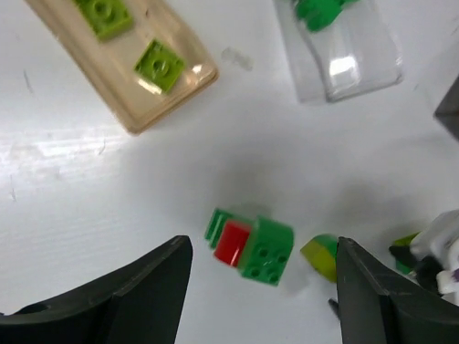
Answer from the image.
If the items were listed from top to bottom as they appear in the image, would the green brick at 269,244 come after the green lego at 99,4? yes
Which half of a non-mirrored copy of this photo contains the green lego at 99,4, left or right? left
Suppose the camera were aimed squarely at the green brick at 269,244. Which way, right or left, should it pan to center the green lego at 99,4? left
